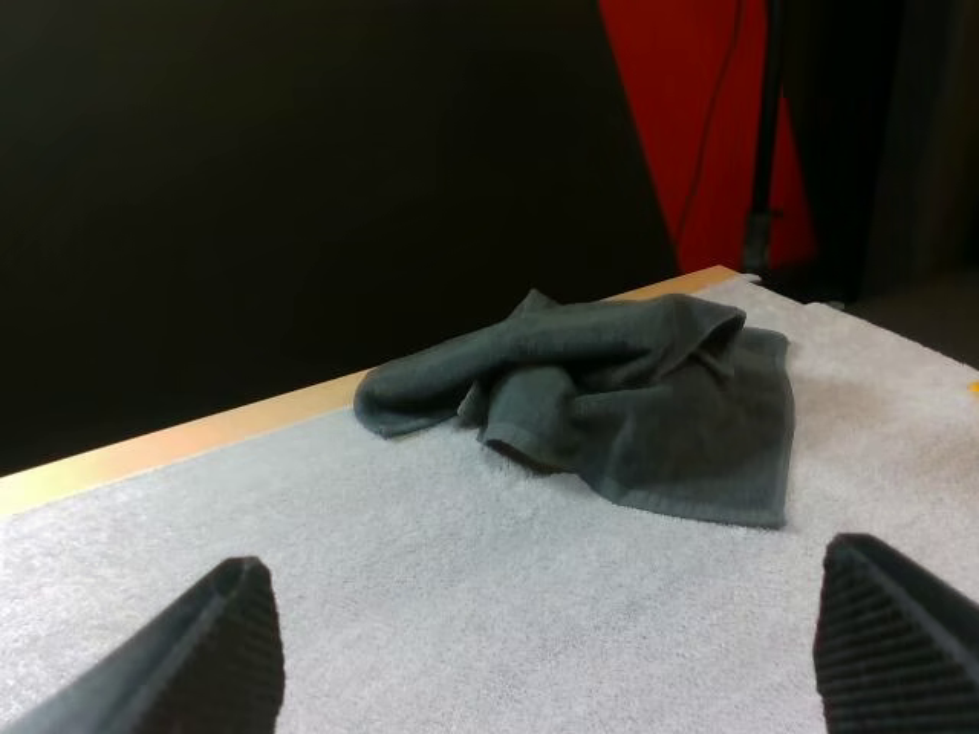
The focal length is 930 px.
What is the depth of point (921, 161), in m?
1.374
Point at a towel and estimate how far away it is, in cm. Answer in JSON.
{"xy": [611, 398], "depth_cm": 64.4}
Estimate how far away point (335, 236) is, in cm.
105.3
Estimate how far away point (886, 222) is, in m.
1.458
